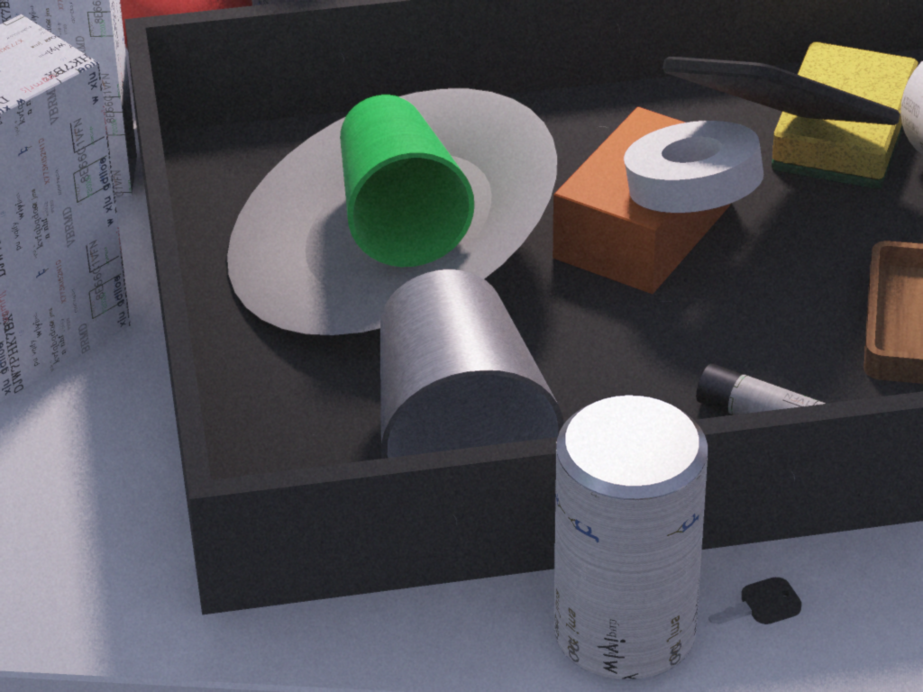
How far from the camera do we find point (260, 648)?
1244mm

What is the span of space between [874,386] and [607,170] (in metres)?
0.189

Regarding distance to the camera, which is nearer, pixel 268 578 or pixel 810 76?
pixel 268 578

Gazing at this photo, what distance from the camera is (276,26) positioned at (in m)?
1.522

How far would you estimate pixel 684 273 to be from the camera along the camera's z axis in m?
1.448

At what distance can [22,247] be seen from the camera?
1336 mm

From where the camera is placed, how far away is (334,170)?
1.493 m

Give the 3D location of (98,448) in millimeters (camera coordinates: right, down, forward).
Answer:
(-183, 52, 1351)

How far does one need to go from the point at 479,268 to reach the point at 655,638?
258mm

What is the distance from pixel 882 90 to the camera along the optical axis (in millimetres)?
1531

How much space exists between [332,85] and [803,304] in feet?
1.031

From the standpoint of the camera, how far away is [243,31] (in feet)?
4.986

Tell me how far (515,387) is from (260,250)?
19.9 cm

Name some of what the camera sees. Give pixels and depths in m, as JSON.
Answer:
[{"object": "cup", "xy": [445, 347], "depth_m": 1.272}, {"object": "can", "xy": [628, 536], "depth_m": 1.162}]

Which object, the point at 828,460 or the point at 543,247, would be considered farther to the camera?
the point at 543,247

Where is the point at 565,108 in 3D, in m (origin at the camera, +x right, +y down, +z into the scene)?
(0.061, -0.139, 1.567)

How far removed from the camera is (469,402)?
134.9 centimetres

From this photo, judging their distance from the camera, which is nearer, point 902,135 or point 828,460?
point 828,460
